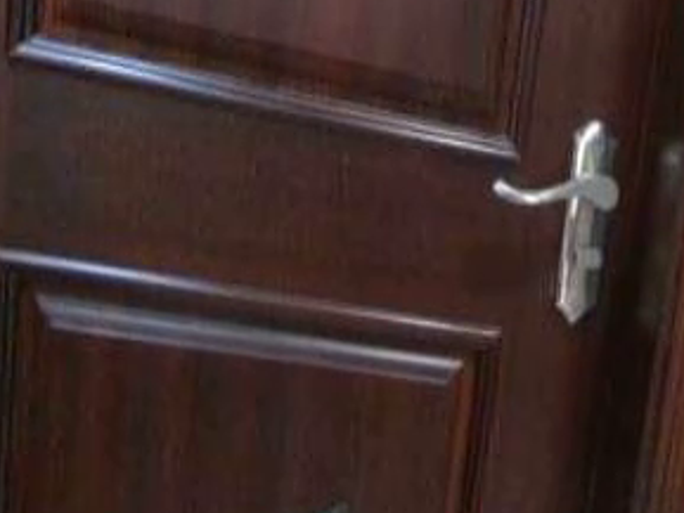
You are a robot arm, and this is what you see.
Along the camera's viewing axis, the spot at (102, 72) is 27.6 in out.
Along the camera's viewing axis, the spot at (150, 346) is 28.6 in out.
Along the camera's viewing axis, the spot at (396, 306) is 28.5 in out.
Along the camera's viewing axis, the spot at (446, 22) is 27.5 in out.
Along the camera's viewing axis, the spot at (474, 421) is 29.1 in out.
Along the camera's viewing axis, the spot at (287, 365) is 28.7 in out.
